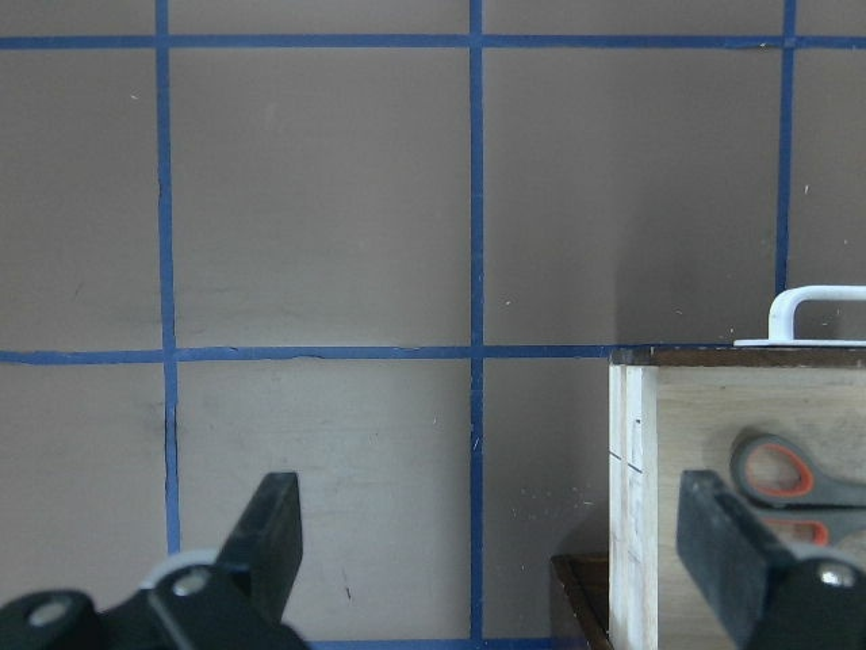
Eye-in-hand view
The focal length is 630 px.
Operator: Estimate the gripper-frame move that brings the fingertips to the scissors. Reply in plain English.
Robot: Your fingertips get to the scissors if you move the hand 0.202 meters to the right, 0.113 meters down and 0.204 meters forward.
